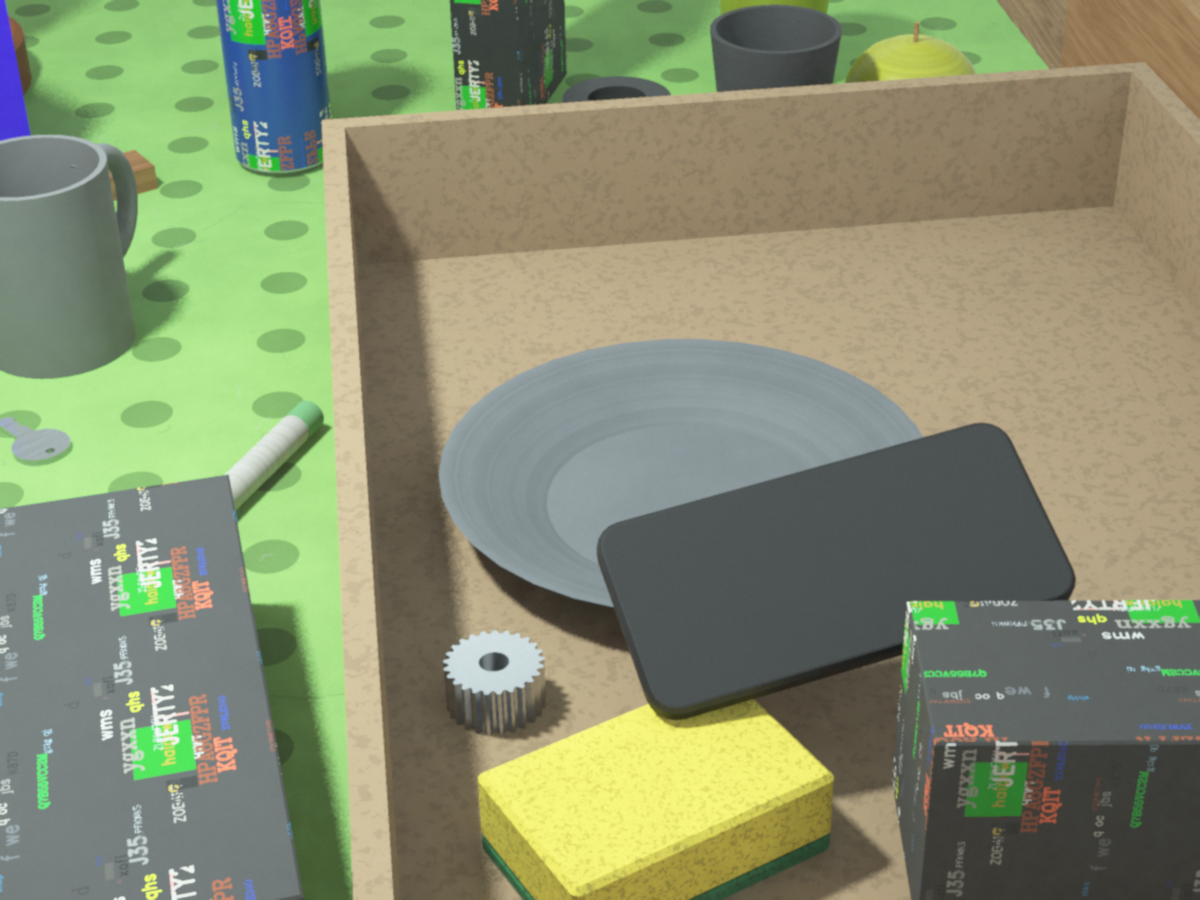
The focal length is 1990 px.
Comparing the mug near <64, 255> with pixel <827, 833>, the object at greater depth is the mug near <64, 255>.
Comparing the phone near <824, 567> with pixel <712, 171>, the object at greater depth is pixel <712, 171>.
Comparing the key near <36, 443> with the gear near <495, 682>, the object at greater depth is the key.
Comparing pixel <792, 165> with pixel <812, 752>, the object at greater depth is pixel <792, 165>.
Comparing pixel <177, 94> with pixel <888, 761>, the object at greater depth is pixel <177, 94>.
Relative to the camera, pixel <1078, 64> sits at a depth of 2782 millimetres.
